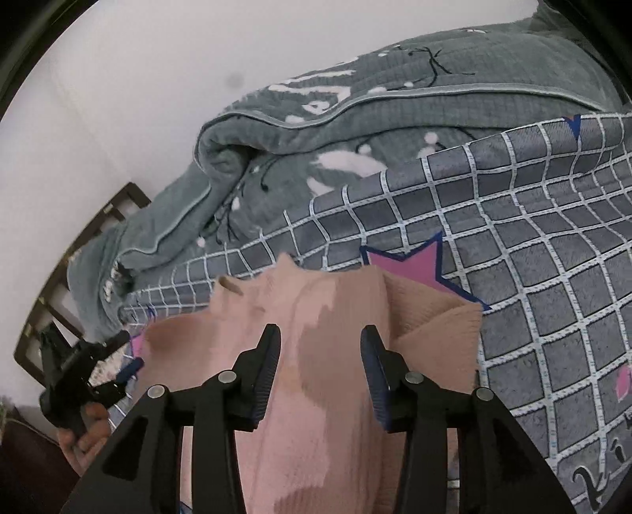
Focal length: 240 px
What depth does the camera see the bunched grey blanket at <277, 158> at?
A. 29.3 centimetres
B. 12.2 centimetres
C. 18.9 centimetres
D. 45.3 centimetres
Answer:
A
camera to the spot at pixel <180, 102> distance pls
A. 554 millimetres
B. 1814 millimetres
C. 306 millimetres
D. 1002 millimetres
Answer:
A
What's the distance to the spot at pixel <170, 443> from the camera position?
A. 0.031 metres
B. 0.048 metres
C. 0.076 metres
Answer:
B
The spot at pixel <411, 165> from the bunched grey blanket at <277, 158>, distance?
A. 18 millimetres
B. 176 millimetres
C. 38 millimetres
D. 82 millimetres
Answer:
B
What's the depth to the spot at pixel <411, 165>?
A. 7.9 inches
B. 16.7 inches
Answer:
A
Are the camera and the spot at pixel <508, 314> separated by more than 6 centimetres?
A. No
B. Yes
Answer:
B
